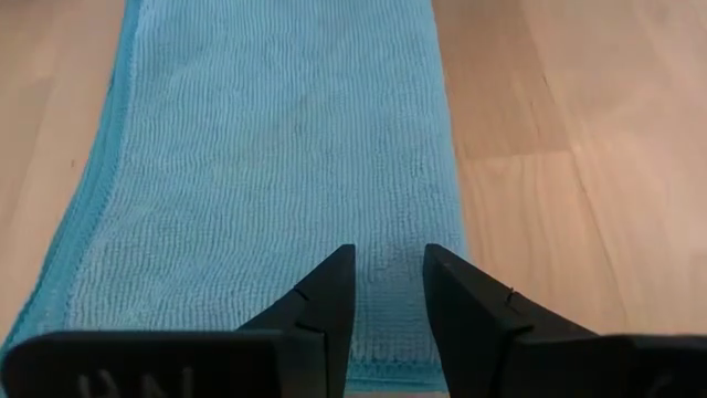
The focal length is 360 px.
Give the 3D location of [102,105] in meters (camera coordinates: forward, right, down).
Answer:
(0.171, -0.123, -0.047)

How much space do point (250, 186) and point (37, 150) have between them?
11.0 centimetres

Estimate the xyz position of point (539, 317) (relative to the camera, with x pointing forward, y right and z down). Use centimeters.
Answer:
(6.3, 3.3, 2.1)

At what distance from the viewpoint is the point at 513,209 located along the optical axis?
13.5 cm

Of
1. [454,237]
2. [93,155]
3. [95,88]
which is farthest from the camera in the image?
[95,88]

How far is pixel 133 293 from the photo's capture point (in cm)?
12.9

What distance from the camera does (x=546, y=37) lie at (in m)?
0.164

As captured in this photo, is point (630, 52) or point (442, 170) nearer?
point (442, 170)

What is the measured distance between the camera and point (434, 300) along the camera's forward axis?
0.093 meters

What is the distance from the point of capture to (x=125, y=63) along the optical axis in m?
0.171

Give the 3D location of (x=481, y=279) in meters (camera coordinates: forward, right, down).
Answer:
(0.081, 0.028, 0.017)

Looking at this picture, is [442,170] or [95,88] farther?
[95,88]

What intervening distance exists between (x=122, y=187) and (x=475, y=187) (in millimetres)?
143

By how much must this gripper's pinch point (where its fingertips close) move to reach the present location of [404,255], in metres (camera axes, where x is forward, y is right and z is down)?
(0.015, 0.007, 0.000)

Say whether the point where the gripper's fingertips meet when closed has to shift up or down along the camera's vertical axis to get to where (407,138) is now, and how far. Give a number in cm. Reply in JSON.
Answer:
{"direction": "up", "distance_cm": 4.4}

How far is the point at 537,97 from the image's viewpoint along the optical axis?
0.153 meters

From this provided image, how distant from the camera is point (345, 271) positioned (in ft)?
0.284

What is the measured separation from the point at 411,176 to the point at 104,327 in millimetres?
123

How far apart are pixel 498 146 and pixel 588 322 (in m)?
0.071

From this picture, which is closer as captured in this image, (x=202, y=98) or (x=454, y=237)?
(x=454, y=237)

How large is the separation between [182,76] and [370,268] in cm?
12.5

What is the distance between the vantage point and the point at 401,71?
155mm

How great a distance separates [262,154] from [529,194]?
0.107m

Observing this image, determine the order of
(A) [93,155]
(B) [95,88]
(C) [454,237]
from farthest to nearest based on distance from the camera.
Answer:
1. (B) [95,88]
2. (A) [93,155]
3. (C) [454,237]

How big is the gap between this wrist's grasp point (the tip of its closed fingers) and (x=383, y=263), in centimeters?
1.5

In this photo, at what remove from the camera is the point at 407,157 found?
13.9 cm

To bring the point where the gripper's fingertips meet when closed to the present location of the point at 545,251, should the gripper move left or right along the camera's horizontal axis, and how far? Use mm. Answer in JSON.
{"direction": "right", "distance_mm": 58}
